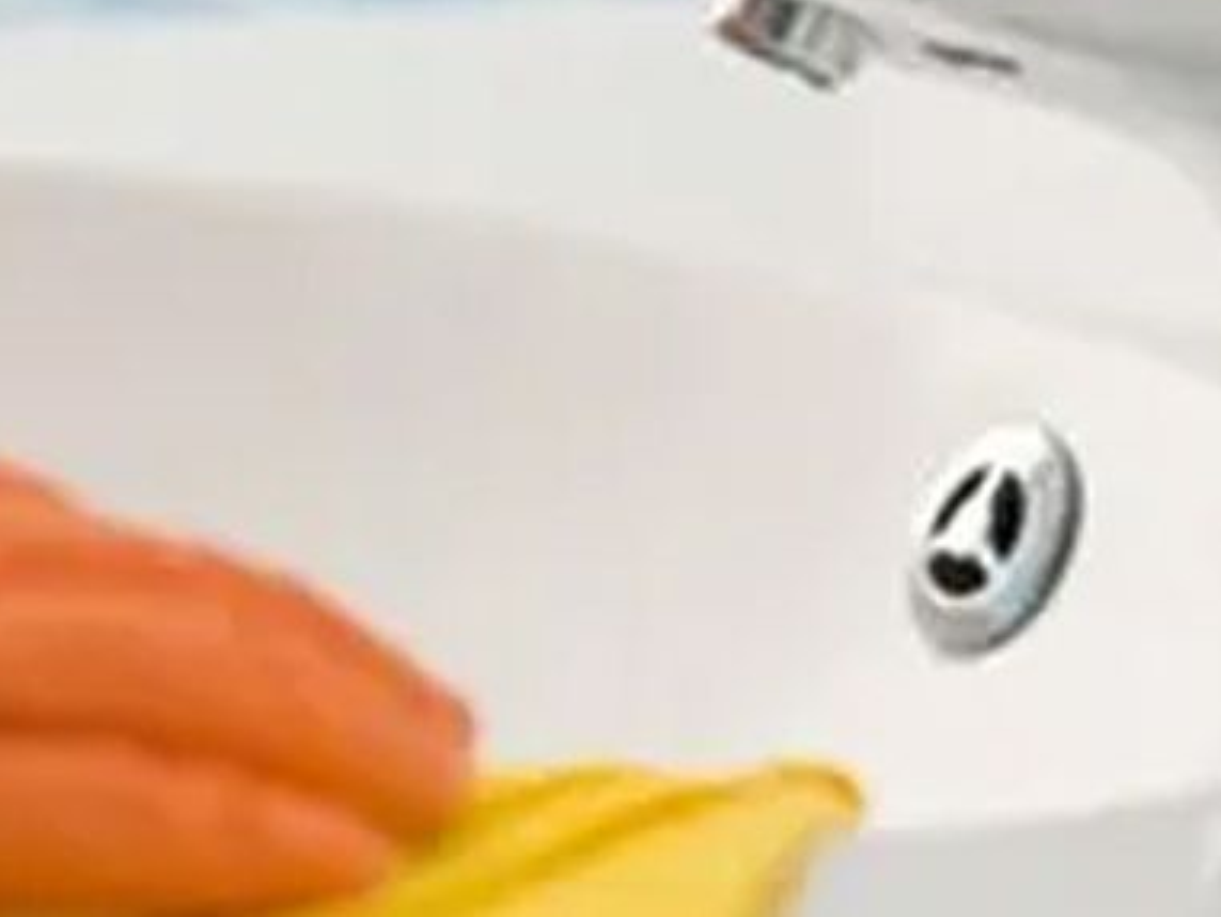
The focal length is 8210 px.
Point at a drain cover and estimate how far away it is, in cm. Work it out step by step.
Location: (995, 540)
Endpoints: (946, 655), (1043, 424)
Span in pixels = √((1043 − 946)² + (655 − 424)²) = 251 px
Physical span ≈ 3.5 cm
Distance from the camera = focal length × physical span / span in pixels = 8210 × 3.5 / 251 = 114.5 cm
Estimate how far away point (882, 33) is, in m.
1.092
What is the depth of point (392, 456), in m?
1.258
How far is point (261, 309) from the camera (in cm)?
128.4
